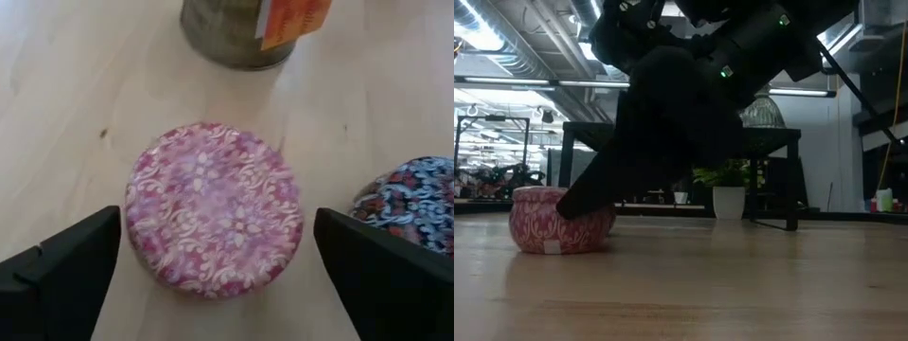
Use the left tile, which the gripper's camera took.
<question>I'm about to grab the pink patterned holder located at (213, 204). How wide is it in inches?</question>
<answer>2.4</answer>
<question>What is the depth value of the purple patterned holder located at (430, 204) in inches?</question>
<answer>4.4</answer>
<question>Checking: how far is the pink patterned holder located at (213, 204) from the purple patterned holder located at (430, 204) in inches?</question>
<answer>3.2</answer>
<question>What distance is the pink patterned holder located at (213, 204) from the camera at in inches?</question>
<answer>4.0</answer>
